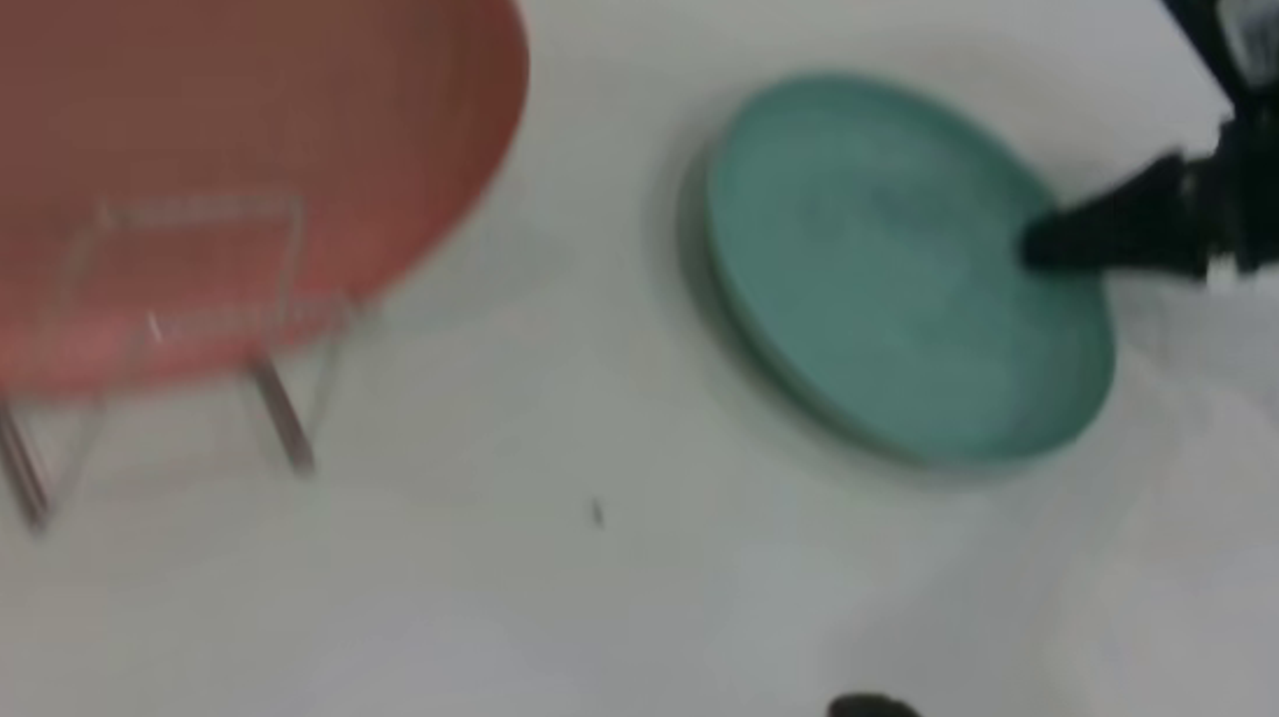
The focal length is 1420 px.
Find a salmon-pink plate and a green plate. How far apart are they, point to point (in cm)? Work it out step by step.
Salmon-pink plate: at (283, 82), depth ≈ 38.9 cm
Green plate: at (867, 210), depth ≈ 62.6 cm
Gap in the image plane ≈ 20.8 cm
Depth gap = 62.6 − 38.9 = 23.7 cm
Total distance = √(gap in the image plane² + depth gap²) = √(20.8² + 23.7²) = 31.5 cm
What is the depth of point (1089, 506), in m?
0.610
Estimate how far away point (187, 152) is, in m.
0.398
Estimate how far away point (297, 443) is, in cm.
46.5
